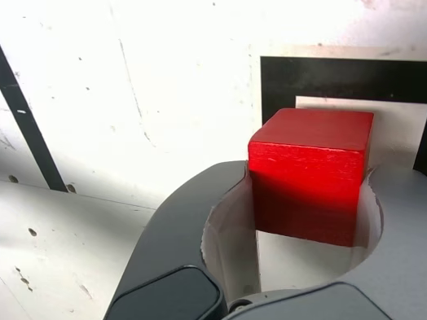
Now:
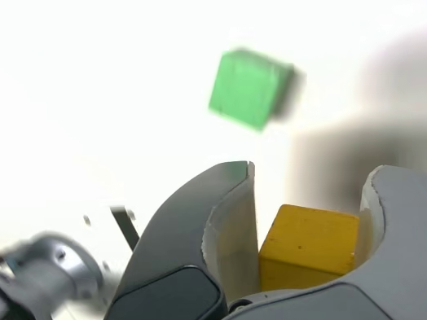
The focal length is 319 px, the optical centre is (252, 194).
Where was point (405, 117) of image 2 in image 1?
out of view
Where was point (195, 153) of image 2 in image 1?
out of view
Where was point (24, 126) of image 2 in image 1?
out of view
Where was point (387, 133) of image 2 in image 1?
out of view
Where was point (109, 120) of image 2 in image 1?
out of view
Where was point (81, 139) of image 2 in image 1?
out of view
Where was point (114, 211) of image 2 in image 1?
out of view
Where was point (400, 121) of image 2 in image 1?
out of view
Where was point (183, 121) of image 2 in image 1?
out of view
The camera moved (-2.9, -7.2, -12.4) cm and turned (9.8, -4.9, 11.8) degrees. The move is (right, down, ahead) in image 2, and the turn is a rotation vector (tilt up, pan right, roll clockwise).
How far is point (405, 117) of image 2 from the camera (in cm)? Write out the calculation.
In image 1: out of view, so can't triangulate
Depth by eye ≈ 21.6 cm
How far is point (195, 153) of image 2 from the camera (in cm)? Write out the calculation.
In image 1: out of view, so can't triangulate
Depth by eye ≈ 27.5 cm
